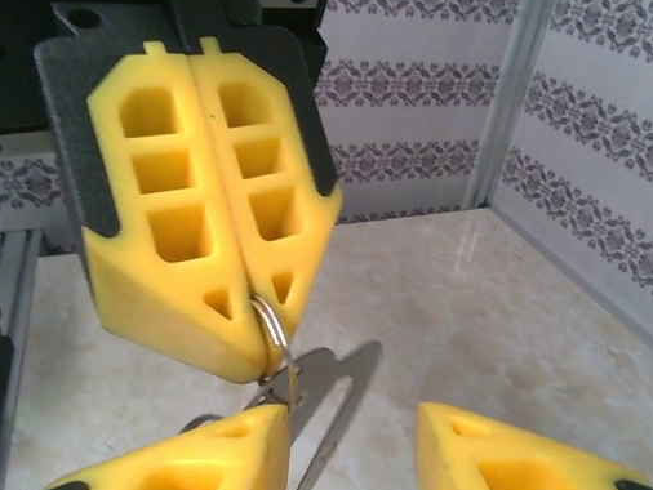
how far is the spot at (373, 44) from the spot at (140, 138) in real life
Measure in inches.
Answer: Roughly 27.4 inches.
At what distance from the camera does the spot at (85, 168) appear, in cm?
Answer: Estimated at 9.0 centimeters.
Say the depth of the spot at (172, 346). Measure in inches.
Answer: I'd estimate 4.0 inches.
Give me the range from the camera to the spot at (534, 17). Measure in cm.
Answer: About 77.0 centimeters from the camera.
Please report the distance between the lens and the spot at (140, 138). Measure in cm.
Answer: Estimated at 9.5 centimeters.
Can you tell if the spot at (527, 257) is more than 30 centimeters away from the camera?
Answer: Yes
